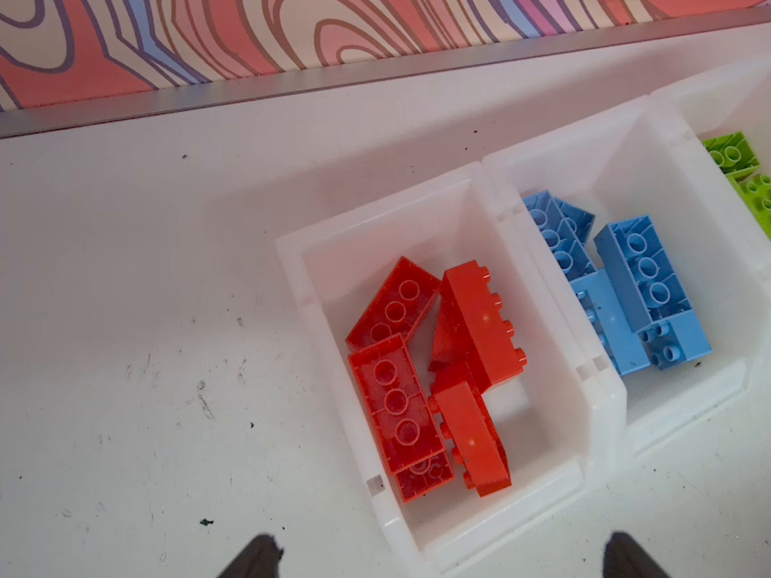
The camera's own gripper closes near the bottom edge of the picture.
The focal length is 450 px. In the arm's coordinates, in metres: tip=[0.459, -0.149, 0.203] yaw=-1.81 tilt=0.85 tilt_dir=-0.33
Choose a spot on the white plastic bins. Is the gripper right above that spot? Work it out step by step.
White plastic bins: pixel (595, 391)
Going straight down, the gripper lands at: (409, 531)
Gap right in the picture: about 0.090 m
Gap up in the picture: about 0.058 m
Picture right, in the arm's axes = (cos(yaw), sin(yaw)) = (cos(-1.81), sin(-1.81)) = (-0.237, -0.972)
Picture up, in the arm's axes = (-sin(yaw), cos(yaw)) = (0.972, -0.237)
Move = gap right * picture right + gap up * picture up = 0.090 * (-0.237, -0.972) + 0.058 * (0.972, -0.237) = (0.035, -0.101) m
Goal = tip + move = (0.459, -0.149) + (0.035, -0.101) = (0.494, -0.250) m
Length of the move = sqrt(0.035^2 + (-0.101)^2) = 0.107 m
Lined up (within 0.02 m)? 0.107 >= 0.02, so no
